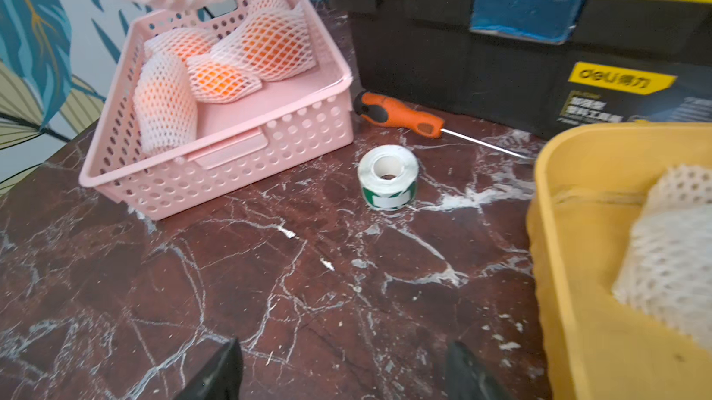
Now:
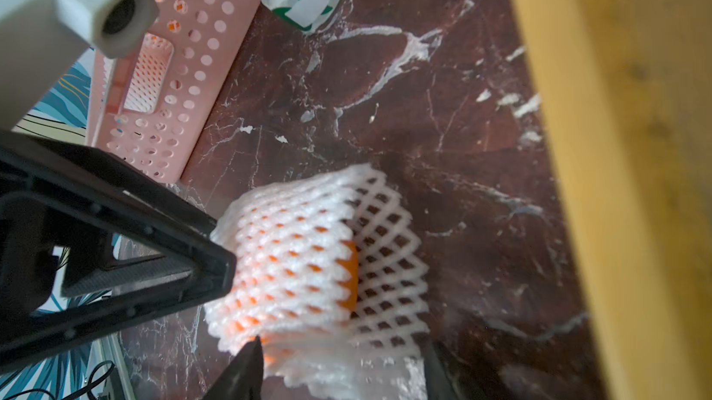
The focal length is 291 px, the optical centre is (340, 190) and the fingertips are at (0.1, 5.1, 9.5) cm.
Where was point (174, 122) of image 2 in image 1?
[211, 181]
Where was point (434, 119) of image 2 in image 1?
[457, 324]
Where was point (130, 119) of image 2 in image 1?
[186, 165]
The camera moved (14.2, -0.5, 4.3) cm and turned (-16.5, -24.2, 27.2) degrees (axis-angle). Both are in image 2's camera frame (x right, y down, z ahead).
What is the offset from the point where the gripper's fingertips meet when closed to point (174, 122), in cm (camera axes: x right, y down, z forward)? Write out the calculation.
In image 1: (211, 181)
Lens distortion: small
Without the rotation = (211, 181) rotated by (16.5, 24.2, -27.2) degrees = (327, 130)
Parallax in x = 327 - 174 = 153 px
Pixels from centre = 327 - 340 = -13 px
Depth = (focal length · move right - pixels from centre · move ahead) / parallax = (291 · 14.2 - (-13) · 4.3) / 153 = (4132.2 - (-55.9)) / 153 = 4188.1 / 153 = 27.4 cm
Right of the camera ≈ -15.7 cm
Down from the camera ≈ -5.9 cm
Offset = (right, down, depth) - fingertips = (-15.7, -5.9, 27.4) - (0.1, 5.1, 9.5) = (-15.8, -11.0, 17.9) cm
Between the fingers? no
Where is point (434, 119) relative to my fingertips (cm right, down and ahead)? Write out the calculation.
In image 1: (457, 324)
Lens distortion: small
Without the rotation = (457, 324) rotated by (16.5, 24.2, -27.2) degrees = (671, 144)
Parallax in x = 671 - 434 = 237 px
Pixels from centre = 671 - 340 = 331 px
Depth = (focal length · move right - pixels from centre · move ahead) / parallax = (291 · 14.2 - 331 · 4.3) / 237 = (4132.2 - 1423.3) / 237 = 2708.9 / 237 = 11.4 cm
Right of the camera ≈ 3.7 cm
Down from the camera ≈ -2.6 cm
Offset = (right, down, depth) - fingertips = (3.7, -2.6, 11.4) - (0.1, 5.1, 9.5) = (3.6, -7.7, 1.9) cm
Between the fingers? no
